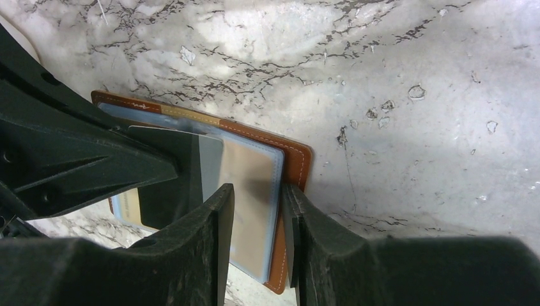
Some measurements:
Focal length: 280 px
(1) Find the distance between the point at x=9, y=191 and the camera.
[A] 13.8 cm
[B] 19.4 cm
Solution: A
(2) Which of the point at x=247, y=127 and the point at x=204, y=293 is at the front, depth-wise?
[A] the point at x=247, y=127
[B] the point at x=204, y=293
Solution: B
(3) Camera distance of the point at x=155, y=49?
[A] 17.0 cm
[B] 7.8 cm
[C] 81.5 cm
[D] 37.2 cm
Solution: A
